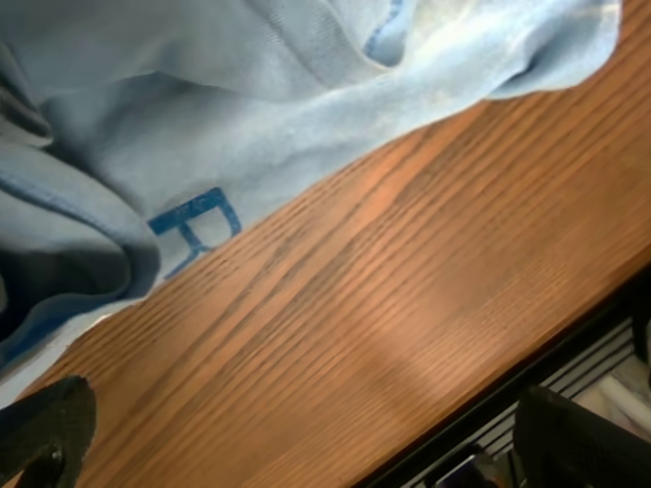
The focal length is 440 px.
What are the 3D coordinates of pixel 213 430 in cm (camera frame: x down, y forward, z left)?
(9.3, 21.6, 5.6)

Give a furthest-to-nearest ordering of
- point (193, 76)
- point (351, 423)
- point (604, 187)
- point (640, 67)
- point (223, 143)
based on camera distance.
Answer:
point (351, 423) > point (604, 187) > point (640, 67) > point (223, 143) > point (193, 76)

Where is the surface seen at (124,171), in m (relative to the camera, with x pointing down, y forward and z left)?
(-0.021, 0.125, 0.058)

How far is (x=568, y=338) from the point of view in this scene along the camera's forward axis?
30.8cm

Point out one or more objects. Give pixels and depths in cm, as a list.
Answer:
- black rail (592, 359): 30.8 cm
- shirt (143, 110): 11.9 cm

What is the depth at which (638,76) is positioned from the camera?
0.200 meters

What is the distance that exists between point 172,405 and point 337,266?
0.097 m

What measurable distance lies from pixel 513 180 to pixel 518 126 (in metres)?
0.027

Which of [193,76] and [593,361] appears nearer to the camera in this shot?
[193,76]

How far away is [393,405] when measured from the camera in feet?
0.879

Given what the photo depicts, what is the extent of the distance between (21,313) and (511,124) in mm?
196

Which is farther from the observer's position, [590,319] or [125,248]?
[590,319]

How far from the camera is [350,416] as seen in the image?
257 millimetres

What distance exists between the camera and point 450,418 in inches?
12.02

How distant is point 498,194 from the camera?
205 mm

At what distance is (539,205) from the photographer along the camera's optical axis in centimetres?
22.1

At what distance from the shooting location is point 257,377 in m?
0.207

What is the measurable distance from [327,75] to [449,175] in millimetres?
91
